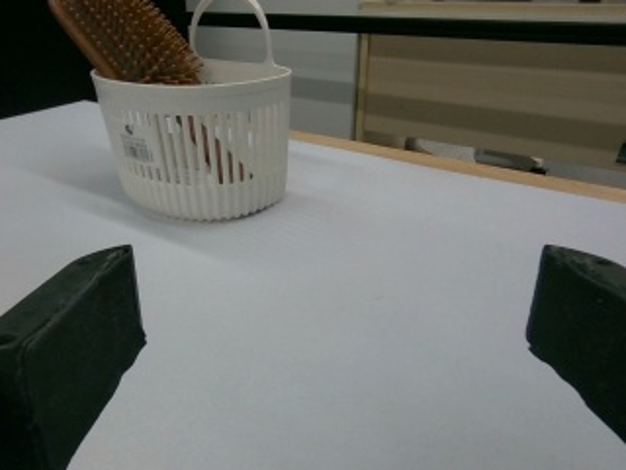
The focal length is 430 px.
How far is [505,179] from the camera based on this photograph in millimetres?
456

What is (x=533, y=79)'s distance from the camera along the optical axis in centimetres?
123.7

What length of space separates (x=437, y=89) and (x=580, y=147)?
1.482 feet

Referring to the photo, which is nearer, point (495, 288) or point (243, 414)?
point (243, 414)

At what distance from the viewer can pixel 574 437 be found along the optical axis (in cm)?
17.3

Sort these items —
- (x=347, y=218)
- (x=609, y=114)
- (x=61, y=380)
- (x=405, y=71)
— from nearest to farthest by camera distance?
(x=61, y=380) < (x=347, y=218) < (x=609, y=114) < (x=405, y=71)

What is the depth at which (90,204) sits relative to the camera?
34.6cm

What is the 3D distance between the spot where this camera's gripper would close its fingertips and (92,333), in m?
0.060

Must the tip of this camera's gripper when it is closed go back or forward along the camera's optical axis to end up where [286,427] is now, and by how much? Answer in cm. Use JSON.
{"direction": "forward", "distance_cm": 5.9}

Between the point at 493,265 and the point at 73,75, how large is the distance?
3.933 feet

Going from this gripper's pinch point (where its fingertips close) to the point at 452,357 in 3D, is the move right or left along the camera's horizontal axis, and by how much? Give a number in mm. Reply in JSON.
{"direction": "right", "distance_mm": 64}

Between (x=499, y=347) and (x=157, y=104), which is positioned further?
(x=157, y=104)

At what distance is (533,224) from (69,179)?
1.329 ft

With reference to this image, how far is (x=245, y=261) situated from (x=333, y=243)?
64 mm

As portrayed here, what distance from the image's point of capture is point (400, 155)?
0.505 m

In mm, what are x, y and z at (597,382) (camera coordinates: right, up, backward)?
(52, -27, -80)

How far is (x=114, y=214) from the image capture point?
331 millimetres

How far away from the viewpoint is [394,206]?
35.5 cm

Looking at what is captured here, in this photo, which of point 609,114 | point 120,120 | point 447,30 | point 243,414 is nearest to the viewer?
point 243,414

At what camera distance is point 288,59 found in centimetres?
157.0

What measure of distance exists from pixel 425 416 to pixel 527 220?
0.707ft

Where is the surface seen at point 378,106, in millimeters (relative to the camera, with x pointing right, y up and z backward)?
(230, 453, -1513)

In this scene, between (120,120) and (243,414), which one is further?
(120,120)

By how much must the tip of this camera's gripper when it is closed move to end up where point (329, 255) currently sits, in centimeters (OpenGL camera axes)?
(0.7, -0.7, -17.4)

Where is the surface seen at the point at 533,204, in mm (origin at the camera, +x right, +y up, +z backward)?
(183, 25, -362)

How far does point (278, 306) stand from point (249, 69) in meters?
0.216

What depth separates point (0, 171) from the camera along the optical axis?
15.94 inches
